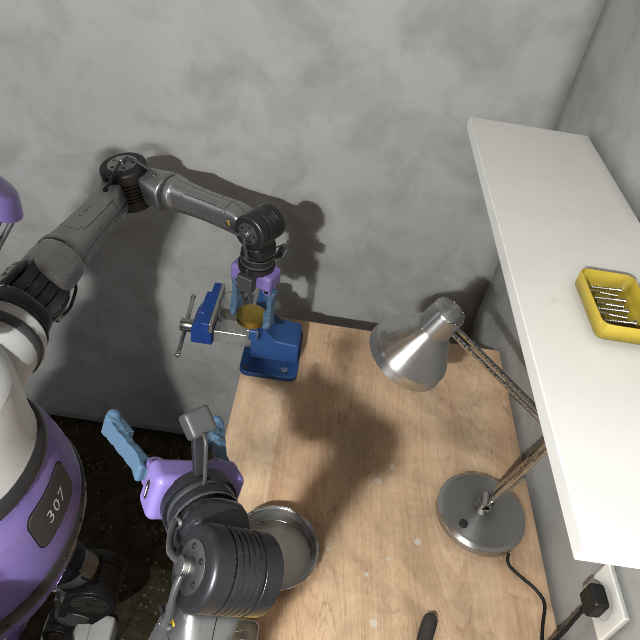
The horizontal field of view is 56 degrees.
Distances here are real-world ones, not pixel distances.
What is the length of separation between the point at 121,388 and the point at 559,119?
1607 millimetres

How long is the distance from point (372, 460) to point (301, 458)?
14.4cm

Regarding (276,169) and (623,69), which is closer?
(623,69)

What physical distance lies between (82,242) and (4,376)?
0.33 meters

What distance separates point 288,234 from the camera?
1630mm

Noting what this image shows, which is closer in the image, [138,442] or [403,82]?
[403,82]

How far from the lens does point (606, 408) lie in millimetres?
626

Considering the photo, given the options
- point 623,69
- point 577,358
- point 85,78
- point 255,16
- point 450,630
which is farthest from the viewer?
point 85,78

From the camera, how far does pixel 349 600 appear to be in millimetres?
993

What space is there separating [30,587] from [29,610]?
0.143ft

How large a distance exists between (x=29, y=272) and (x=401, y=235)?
95.5 cm

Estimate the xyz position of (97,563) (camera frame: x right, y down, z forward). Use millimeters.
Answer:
(-528, 578, 1425)

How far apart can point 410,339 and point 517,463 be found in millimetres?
521

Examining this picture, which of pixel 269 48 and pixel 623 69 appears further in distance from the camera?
pixel 269 48

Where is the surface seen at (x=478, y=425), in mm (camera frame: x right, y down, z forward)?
(347, 231, 1314)

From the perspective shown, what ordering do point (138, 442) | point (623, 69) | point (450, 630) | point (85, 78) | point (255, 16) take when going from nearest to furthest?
point (450, 630), point (623, 69), point (255, 16), point (85, 78), point (138, 442)

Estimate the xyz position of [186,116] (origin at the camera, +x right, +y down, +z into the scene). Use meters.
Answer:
(-0.319, -0.486, 1.433)

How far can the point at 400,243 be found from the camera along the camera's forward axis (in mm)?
1620

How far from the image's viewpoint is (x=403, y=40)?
1283mm

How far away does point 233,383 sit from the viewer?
6.704ft

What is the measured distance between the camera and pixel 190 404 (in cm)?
213.5

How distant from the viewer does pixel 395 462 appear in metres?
1.21

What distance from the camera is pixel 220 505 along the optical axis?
0.51m
